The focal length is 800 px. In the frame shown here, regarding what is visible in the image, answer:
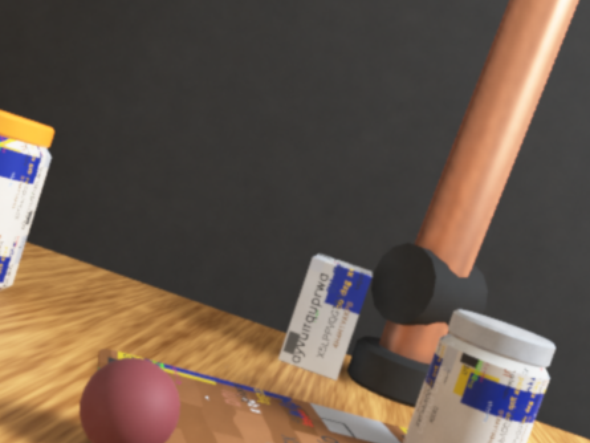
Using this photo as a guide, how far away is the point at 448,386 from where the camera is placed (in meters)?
0.462

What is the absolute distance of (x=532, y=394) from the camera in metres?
0.457

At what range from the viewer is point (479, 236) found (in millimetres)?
655

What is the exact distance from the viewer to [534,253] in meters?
0.968

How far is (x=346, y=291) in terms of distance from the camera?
2.111 ft

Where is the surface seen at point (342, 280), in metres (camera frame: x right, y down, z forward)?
(0.038, 0.048, 0.644)

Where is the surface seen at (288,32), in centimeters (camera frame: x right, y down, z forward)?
(-0.8, -23.2, 99.6)

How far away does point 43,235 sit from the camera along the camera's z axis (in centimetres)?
102.7

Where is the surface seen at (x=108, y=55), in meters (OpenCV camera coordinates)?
(-0.236, -0.210, 1.018)

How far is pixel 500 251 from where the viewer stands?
3.189ft

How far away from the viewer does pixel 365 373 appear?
65.0 cm

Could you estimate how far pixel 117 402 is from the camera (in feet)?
1.056
